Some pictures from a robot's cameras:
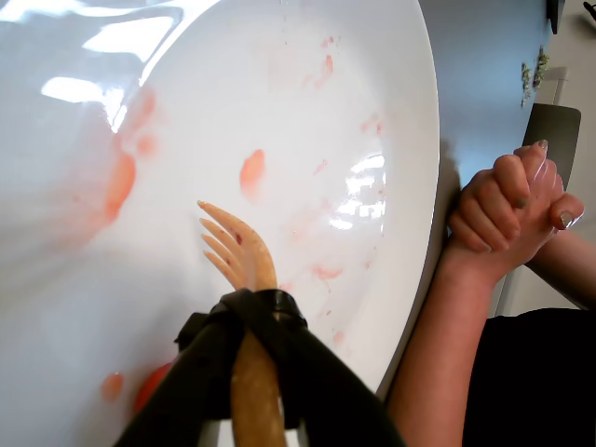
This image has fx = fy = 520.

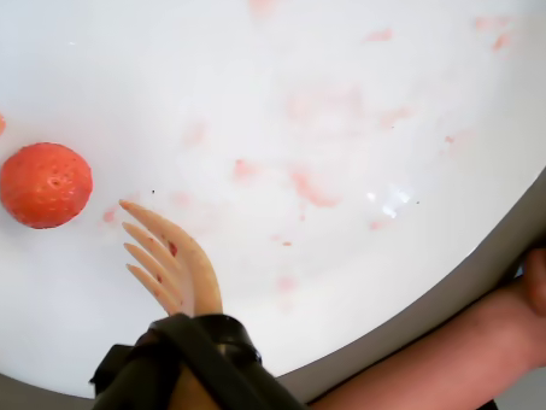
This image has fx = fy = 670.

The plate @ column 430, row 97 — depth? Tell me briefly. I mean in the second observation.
23.7cm, roughly.

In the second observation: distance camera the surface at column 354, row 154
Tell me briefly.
Around 23.4cm.

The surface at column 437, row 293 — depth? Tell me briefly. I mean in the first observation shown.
Around 39.5cm.

